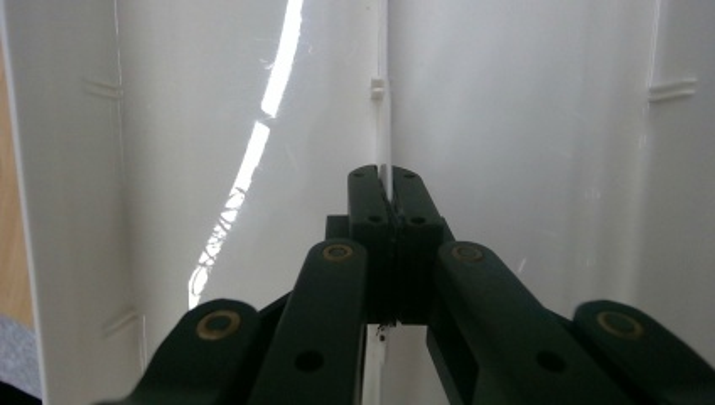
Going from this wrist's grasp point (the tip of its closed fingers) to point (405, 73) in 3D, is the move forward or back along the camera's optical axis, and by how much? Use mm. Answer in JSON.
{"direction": "forward", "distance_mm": 57}

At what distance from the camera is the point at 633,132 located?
0.535 ft

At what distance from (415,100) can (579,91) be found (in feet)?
0.24

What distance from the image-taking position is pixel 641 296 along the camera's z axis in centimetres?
16.8

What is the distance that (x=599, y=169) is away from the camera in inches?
6.51

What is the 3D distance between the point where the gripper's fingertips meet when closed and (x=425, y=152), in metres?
0.07

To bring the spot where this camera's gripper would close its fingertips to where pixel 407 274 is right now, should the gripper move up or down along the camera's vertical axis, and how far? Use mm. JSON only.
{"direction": "down", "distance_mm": 22}

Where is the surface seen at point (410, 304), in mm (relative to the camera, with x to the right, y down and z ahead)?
(13, 25, 89)

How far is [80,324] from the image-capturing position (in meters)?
0.16

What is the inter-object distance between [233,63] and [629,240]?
7.98 inches

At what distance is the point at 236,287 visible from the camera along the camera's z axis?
0.18m

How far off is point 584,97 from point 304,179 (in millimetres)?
132

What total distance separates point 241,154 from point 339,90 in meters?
0.06

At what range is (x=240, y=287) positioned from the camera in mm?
183

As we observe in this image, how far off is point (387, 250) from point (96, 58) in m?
0.17

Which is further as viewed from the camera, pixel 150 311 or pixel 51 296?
pixel 150 311

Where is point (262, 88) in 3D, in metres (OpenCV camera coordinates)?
(-0.045, -0.053, 0.171)

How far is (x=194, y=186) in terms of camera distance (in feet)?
0.59

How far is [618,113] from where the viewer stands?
16.2cm

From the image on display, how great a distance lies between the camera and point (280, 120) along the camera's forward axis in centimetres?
17.2

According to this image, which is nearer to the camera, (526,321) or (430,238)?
(526,321)

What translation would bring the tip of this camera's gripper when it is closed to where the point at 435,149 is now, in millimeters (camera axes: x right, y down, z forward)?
(31, -20, 60)

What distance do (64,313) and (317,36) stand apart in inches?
6.26

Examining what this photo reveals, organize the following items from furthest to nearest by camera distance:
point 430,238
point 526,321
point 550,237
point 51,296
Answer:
1. point 550,237
2. point 51,296
3. point 430,238
4. point 526,321

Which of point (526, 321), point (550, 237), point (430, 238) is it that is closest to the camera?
point (526, 321)

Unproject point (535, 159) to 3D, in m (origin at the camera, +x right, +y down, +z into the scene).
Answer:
(0.081, -0.020, 0.166)

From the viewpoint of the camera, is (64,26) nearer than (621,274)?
Yes
